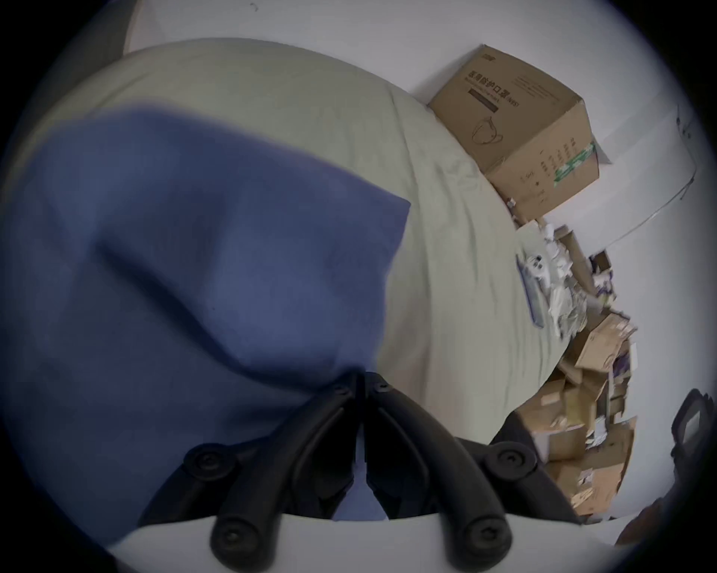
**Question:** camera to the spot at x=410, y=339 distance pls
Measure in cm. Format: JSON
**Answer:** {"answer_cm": 12.9}

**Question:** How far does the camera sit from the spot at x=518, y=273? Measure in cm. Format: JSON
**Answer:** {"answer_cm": 34.0}

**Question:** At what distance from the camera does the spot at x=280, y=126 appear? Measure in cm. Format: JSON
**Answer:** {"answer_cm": 14.1}

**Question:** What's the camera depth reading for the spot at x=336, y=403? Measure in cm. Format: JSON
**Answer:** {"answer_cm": 7.8}

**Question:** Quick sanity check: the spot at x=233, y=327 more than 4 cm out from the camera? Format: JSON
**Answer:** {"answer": true}

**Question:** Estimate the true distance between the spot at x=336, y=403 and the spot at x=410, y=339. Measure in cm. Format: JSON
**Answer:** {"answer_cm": 6.8}

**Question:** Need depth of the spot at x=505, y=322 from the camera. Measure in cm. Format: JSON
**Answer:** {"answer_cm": 22.2}

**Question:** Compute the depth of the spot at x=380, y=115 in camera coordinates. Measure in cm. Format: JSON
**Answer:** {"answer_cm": 27.4}

